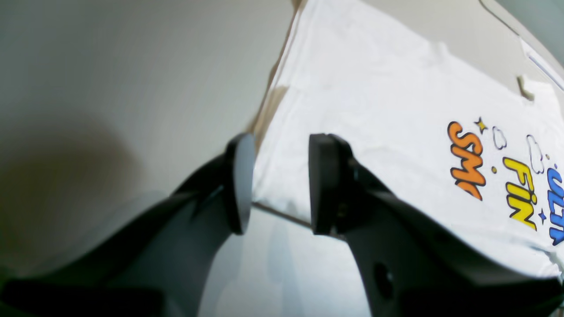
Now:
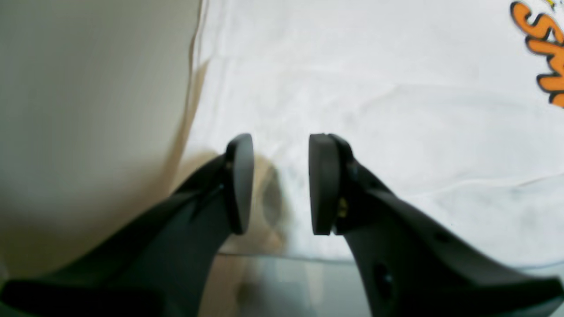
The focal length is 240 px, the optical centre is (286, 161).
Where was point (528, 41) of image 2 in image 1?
[452, 147]
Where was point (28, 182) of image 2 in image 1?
[132, 117]
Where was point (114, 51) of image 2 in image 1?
[221, 52]
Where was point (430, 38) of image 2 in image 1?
[406, 125]
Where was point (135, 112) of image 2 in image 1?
[226, 99]
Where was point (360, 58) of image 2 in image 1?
[368, 121]
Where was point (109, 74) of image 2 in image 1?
[214, 65]
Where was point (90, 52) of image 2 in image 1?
[203, 45]
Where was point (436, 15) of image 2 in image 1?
[412, 113]
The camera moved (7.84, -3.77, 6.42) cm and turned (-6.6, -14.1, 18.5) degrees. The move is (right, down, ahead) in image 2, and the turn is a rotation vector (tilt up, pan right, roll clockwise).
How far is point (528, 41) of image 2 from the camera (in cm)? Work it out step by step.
In image 1: (452, 147)
Lens distortion: too large to triangulate
Depth by eye ≈ 17.7 cm
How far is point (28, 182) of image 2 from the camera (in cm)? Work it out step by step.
In image 1: (132, 117)
Lens distortion: too large to triangulate
Depth by eye ≈ 14.5 cm
